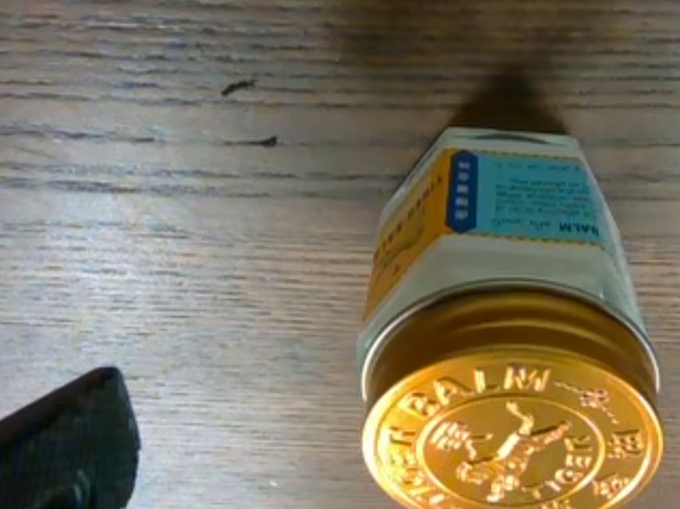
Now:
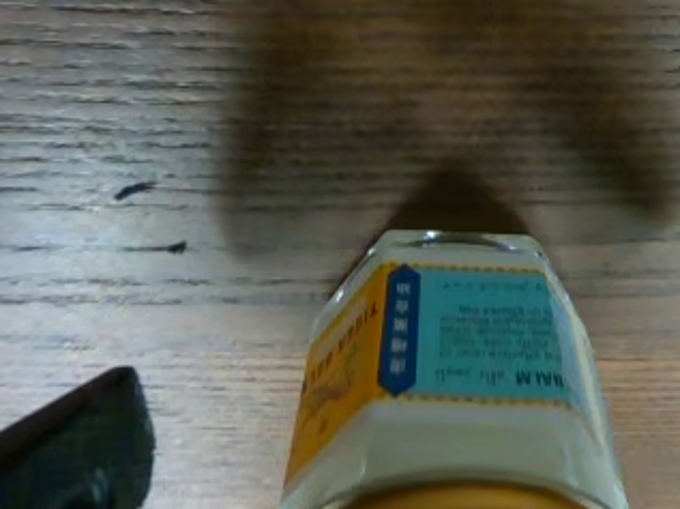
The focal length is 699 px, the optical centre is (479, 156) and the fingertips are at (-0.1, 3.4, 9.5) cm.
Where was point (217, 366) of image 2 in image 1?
[294, 258]
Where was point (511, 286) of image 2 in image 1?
[554, 167]
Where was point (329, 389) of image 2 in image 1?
[401, 245]
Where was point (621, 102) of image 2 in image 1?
[650, 13]
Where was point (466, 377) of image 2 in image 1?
[518, 224]
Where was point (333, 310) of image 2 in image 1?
[400, 197]
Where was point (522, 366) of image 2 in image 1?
[564, 219]
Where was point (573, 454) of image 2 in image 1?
[607, 281]
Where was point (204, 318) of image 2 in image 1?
[287, 211]
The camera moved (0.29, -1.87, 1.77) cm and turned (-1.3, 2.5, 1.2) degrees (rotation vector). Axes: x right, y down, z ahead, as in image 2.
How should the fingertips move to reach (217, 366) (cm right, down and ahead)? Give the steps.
In image 1: (294, 258)
Lens distortion: small
With the camera's turn undone = (294, 258) rotated by (1.3, -2.5, -1.2) degrees = (264, 247)
Shift in y = 247 - 366 = -119 px
Pixels from centre = 247 - 156 = 91 px
Depth = (focal length * move down - pixels from centre * move ahead) / shift = (699 * (-1.87) - 91 * 1.77) / (-119) = (-1307.13 - 161.07) / (-119) = -1468.2 / (-119) = 12.3 cm
Right of the camera = (x - centre x) * depth / focal length = (217 - 479) * 12.3 / 699 = -4.6 cm
Down from the camera = (y - centre y) * depth / focal length = (366 - 156) * 12.3 / 699 = 3.7 cm
From the fingertips = (right, down, depth) - fingertips = (-4.6, 3.7, 12.3) - (-0.1, 3.4, 9.5) = (-4.5, 0.3, 2.8) cm
Between the fingers? no
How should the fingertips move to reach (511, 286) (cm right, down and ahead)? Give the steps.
In image 1: (554, 167)
Lens distortion: small
With the camera's turn undone = (554, 167) rotated by (1.3, -2.5, -1.2) degrees = (523, 150)
Shift in y = 150 - 286 = -136 px
Pixels from centre = 150 - 156 = -6 px
Depth = (focal length * move down - pixels from centre * move ahead) / shift = (699 * (-1.87) - (-6) * 1.77) / (-136) = (-1307.13 - (-10.62)) / (-136) = -1296.51 / (-136) = 9.5 cm
Right of the camera = (x - centre x) * depth / focal length = (511 - 479) * 9.5 / 699 = 0.4 cm
Down from the camera = (y - centre y) * depth / focal length = (286 - 156) * 9.5 / 699 = 1.8 cm
From the fingertips = (right, down, depth) - fingertips = (0.4, 1.8, 9.5) - (-0.1, 3.4, 9.5) = (0.5, -1.6, 0.0) cm
Between the fingers? maybe
